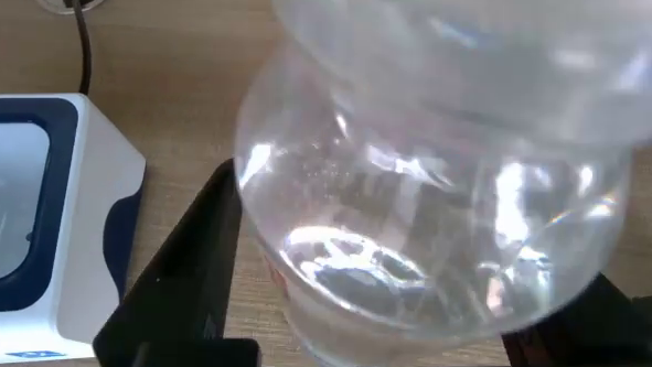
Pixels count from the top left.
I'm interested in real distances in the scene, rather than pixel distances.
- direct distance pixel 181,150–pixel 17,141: 8 cm
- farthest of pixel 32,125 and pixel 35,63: pixel 35,63
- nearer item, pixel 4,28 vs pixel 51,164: pixel 51,164
